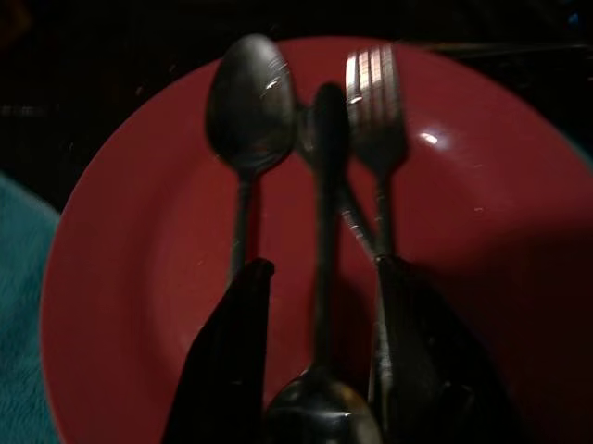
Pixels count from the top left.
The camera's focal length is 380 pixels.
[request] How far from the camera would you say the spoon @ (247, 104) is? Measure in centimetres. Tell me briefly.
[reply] The z-distance from the camera to the spoon @ (247, 104) is 16.7 centimetres.
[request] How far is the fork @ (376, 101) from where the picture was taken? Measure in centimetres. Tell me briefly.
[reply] The fork @ (376, 101) lies at roughly 16.9 centimetres from the camera.
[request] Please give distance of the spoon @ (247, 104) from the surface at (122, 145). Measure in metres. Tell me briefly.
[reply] The distance separating the spoon @ (247, 104) and the surface at (122, 145) is roughly 0.057 metres.
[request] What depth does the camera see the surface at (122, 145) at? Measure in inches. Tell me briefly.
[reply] The distance from the camera to the surface at (122, 145) is 6.3 inches.
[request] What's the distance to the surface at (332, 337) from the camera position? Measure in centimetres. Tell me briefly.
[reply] The distance between the lens and the surface at (332, 337) is 13.6 centimetres.
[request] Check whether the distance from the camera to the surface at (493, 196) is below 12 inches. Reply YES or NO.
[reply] YES
